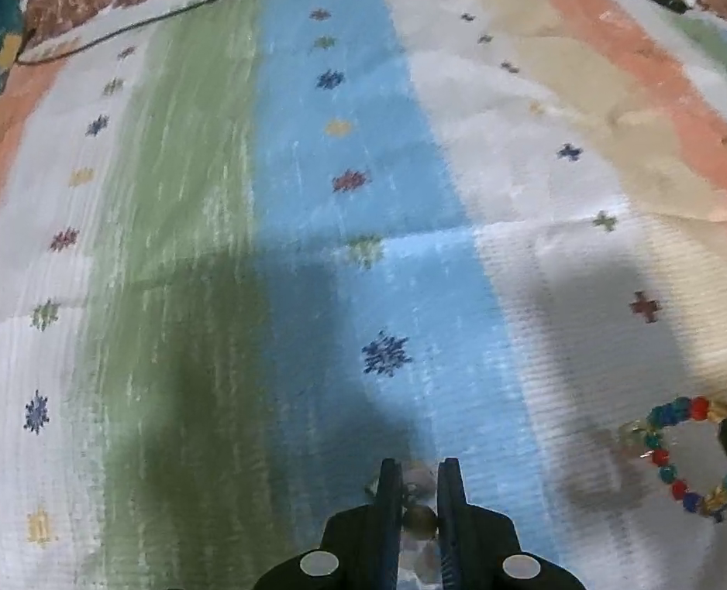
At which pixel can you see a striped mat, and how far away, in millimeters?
(566, 175), 278 millimeters

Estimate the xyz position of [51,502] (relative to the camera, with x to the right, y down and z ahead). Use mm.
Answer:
(-156, 93, 179)

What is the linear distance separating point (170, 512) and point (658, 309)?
26.7 cm

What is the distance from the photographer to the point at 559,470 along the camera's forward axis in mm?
188

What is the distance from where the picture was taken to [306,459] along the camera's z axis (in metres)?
0.20

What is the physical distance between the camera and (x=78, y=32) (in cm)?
44.2

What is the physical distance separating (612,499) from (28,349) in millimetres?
316

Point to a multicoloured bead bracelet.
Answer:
(682, 446)

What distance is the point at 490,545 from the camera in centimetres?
7.8

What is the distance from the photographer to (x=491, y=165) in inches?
11.13

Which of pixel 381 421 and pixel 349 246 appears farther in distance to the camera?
pixel 349 246

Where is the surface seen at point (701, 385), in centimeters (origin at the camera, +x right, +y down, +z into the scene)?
(17.8, 4.3, 20.3)

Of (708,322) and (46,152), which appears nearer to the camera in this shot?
(708,322)

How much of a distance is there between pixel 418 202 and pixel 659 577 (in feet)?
0.77

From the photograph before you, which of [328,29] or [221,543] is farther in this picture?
[328,29]

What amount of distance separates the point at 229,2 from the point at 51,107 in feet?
0.69

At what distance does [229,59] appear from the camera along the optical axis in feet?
1.19

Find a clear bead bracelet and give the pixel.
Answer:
[420,517]

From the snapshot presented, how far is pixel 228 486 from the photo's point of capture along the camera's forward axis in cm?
18.8

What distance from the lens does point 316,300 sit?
0.24 metres
